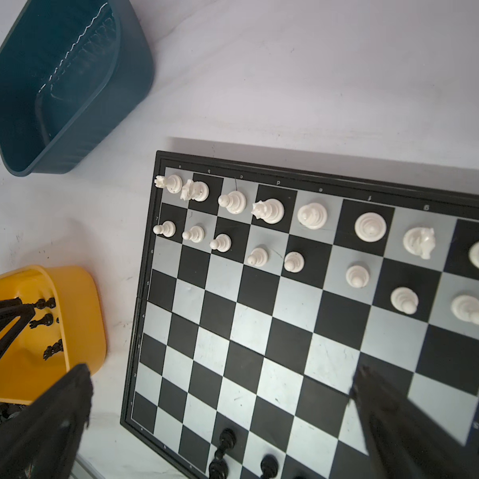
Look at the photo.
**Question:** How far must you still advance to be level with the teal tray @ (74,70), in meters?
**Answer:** around 0.379 m

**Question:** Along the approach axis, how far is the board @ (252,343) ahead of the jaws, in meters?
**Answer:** around 0.115 m

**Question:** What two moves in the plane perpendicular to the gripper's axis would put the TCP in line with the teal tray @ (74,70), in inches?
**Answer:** 8.0 in left, 4.0 in up

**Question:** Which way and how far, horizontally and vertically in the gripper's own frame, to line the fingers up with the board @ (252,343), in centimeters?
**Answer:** 3.2 cm right, 11.6 cm down

